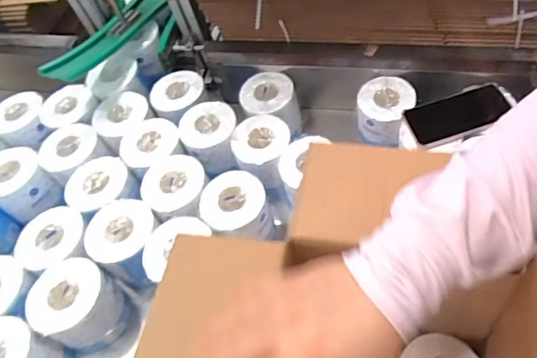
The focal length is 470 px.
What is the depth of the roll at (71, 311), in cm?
66.0
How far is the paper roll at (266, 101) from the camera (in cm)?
85.0
